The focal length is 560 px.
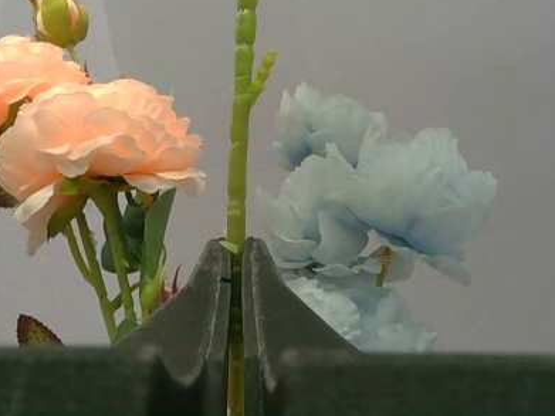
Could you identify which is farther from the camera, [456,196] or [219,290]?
[456,196]

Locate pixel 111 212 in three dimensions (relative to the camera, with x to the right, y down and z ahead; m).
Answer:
(-0.059, 0.001, 0.196)

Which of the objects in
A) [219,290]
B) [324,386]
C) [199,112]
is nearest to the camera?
[324,386]

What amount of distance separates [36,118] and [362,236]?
119mm

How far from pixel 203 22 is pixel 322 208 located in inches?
19.02

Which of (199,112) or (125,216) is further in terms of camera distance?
(199,112)

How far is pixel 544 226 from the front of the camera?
16.09 inches

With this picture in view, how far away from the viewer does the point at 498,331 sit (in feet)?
1.524

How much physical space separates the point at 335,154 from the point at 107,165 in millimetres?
80

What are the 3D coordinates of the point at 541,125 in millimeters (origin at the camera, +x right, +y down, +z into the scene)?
(180, -56, 387)

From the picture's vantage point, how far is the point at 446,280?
1.606 feet

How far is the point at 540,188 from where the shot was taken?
40.1 centimetres

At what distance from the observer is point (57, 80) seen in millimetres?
214

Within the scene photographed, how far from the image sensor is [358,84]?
49.1 centimetres

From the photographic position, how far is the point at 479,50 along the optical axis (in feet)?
1.322

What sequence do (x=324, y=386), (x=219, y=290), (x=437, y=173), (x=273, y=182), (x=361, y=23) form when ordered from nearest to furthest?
(x=324, y=386), (x=219, y=290), (x=437, y=173), (x=361, y=23), (x=273, y=182)

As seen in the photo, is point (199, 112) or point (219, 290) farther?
point (199, 112)

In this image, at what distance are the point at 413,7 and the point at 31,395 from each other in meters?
0.447

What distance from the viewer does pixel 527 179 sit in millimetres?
406

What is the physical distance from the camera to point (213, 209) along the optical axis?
2.360 ft

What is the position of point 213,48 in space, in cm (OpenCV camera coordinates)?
(-7.3, -18.1, 62.2)

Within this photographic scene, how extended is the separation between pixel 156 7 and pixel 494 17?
440 millimetres

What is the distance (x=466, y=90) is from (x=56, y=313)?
1.986 ft
